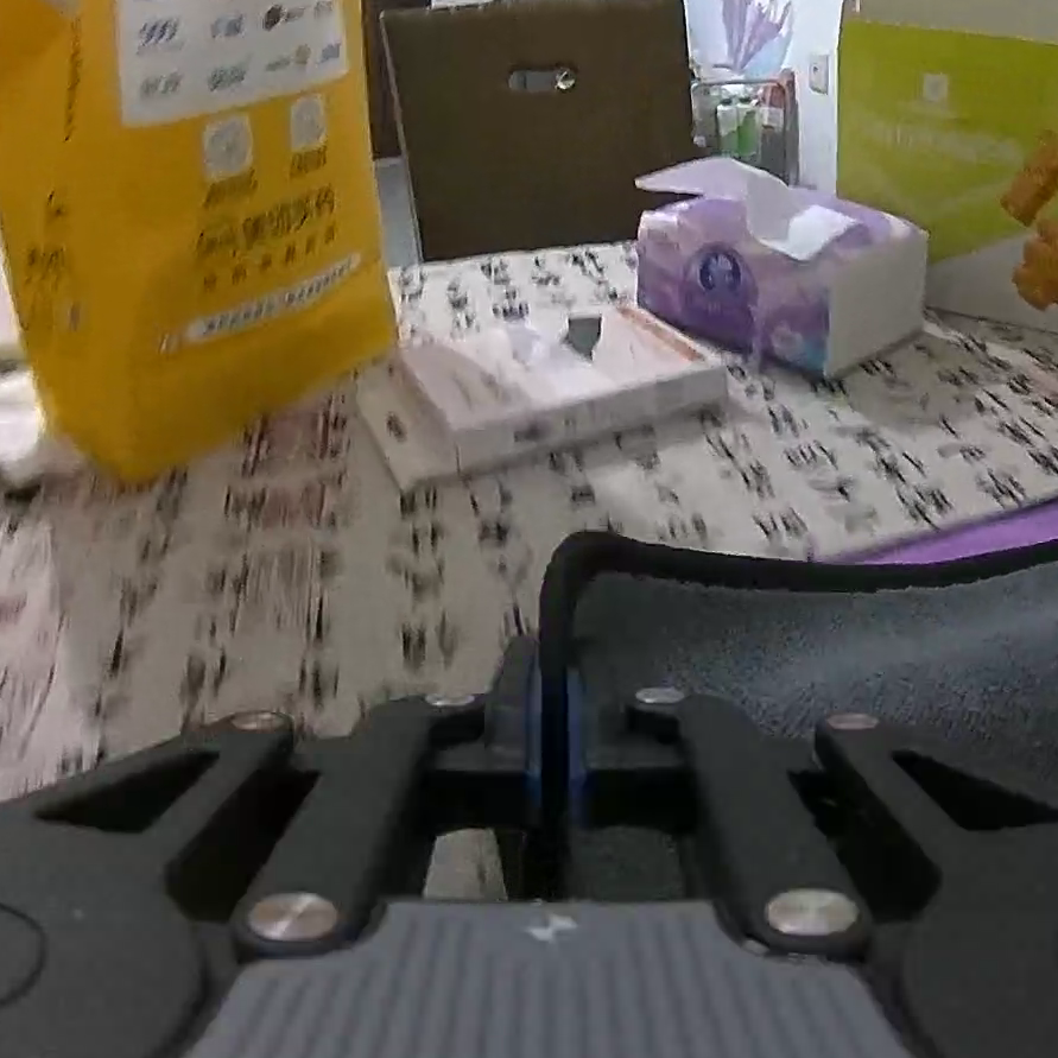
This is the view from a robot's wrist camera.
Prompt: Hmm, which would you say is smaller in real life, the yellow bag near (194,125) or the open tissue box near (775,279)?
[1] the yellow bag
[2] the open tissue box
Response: 2

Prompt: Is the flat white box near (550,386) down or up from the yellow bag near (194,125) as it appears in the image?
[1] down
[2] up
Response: 1

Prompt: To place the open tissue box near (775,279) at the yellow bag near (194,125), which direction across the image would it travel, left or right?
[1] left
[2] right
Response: 1

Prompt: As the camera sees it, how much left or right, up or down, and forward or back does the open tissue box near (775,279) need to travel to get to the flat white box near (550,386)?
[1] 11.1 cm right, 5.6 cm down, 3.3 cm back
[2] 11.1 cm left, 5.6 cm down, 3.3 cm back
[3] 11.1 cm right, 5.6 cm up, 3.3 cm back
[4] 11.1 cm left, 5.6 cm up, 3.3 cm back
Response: 2

